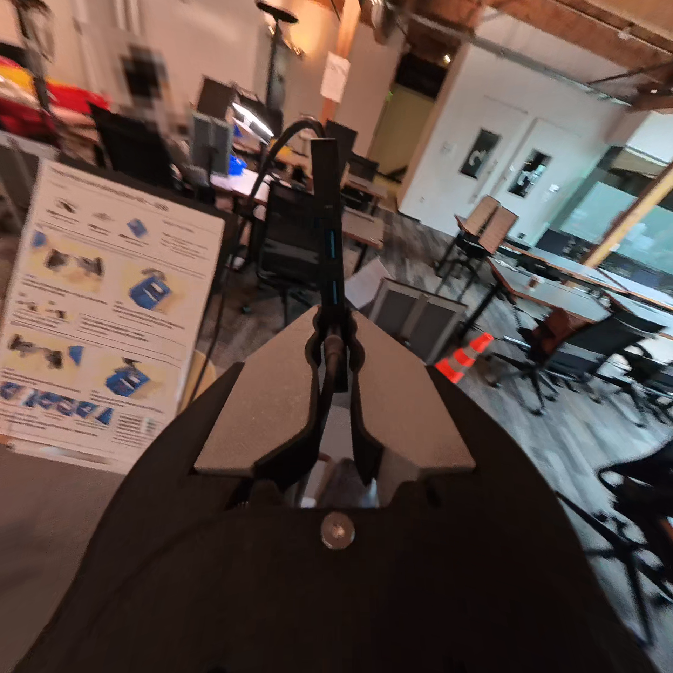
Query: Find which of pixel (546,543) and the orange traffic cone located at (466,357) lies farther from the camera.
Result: the orange traffic cone located at (466,357)
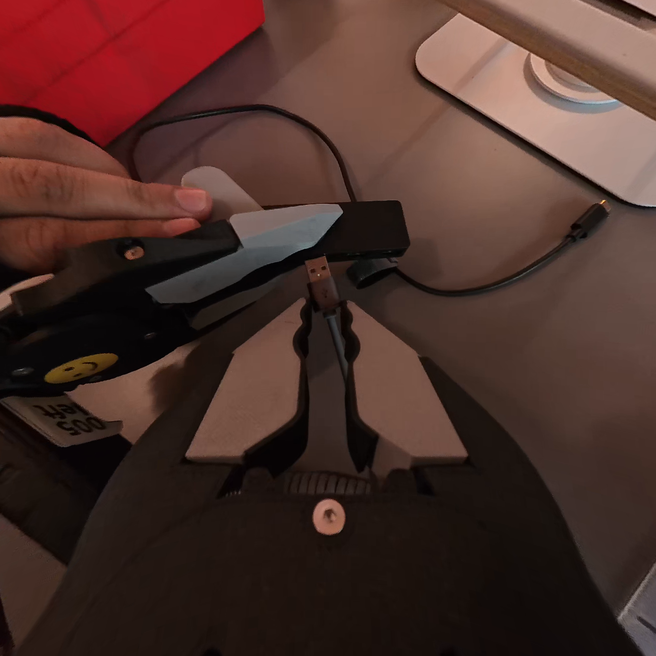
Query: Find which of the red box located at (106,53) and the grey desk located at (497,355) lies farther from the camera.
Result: the red box
